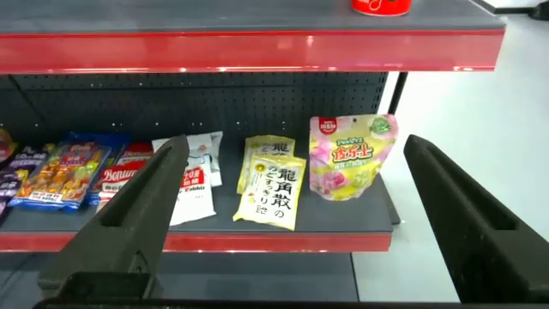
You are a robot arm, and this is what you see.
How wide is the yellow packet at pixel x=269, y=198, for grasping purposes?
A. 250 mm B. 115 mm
B.
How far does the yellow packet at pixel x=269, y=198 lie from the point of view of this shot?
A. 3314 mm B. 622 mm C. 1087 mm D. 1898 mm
B.
